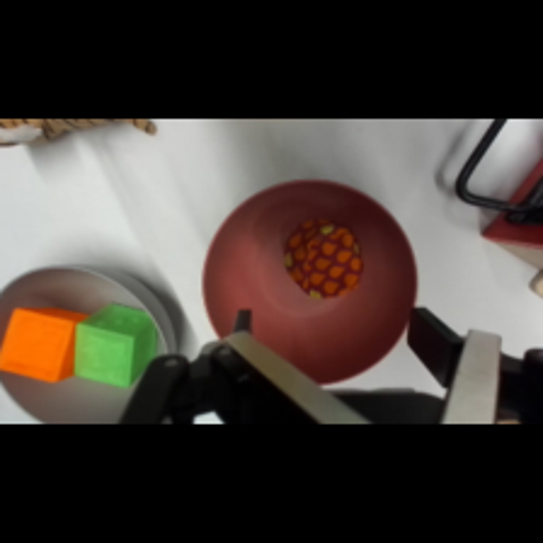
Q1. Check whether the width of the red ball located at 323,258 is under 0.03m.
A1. Nope.

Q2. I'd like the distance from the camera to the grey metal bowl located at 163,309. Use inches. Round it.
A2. 12in.

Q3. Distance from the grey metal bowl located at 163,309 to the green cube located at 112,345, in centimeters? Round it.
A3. 5cm.

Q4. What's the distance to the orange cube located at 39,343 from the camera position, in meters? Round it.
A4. 0.26m.

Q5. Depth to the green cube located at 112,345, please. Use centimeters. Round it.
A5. 27cm.

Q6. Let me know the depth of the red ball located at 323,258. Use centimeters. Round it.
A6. 26cm.

